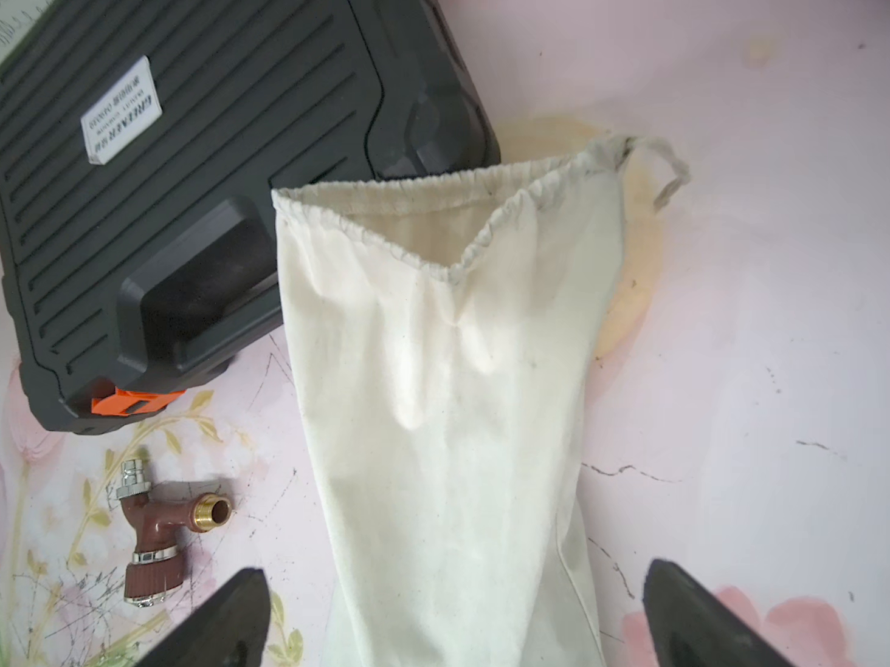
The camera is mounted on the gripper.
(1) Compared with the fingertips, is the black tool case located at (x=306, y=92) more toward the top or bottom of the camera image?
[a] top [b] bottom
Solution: a
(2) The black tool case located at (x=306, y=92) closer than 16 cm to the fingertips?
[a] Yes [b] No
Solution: b
